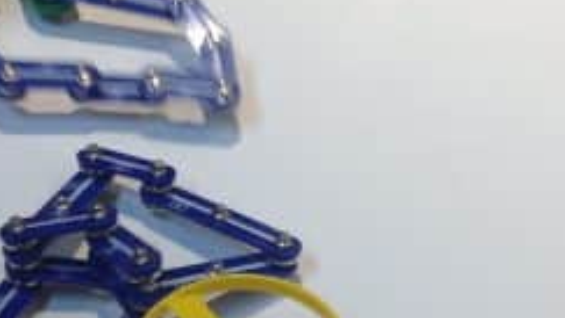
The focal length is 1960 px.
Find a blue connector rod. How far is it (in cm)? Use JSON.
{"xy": [224, 221], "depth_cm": 69.2}
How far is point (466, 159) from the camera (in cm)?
72.7
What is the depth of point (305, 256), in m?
0.692
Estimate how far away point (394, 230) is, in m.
0.701
